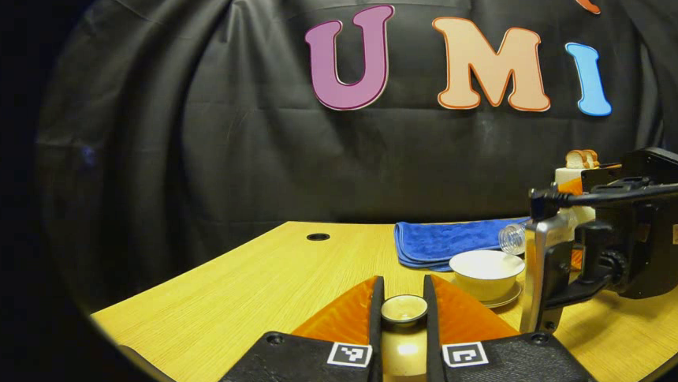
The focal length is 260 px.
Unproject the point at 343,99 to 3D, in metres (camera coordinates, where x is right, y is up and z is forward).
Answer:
(0.002, 0.269, 0.618)

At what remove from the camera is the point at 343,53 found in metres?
0.598

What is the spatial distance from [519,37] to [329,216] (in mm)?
828

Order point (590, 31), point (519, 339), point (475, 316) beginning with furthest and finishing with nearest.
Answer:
point (590, 31), point (475, 316), point (519, 339)

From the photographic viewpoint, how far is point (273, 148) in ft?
2.280

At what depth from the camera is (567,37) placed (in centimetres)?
40.6

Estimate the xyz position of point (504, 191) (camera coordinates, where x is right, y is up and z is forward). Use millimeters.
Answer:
(438, -10, 567)

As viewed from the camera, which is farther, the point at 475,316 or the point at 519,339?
the point at 475,316

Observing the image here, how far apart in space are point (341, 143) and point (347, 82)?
18.5 cm

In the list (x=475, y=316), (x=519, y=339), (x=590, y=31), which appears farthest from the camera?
(x=590, y=31)

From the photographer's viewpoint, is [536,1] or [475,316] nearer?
[475,316]

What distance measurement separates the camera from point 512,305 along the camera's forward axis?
21.3 centimetres

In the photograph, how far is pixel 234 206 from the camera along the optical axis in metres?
0.689

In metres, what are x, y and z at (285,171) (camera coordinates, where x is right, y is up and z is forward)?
(-0.152, 0.058, 0.700)

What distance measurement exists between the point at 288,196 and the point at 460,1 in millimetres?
845

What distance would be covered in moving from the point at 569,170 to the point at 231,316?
2.429 ft

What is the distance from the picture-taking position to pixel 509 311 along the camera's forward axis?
203 millimetres

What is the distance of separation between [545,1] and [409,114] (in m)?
0.748

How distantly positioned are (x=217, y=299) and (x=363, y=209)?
476mm

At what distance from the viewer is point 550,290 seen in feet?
0.290

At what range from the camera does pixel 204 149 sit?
637 mm

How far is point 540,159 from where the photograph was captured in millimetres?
517

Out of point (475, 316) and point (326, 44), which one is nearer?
point (475, 316)
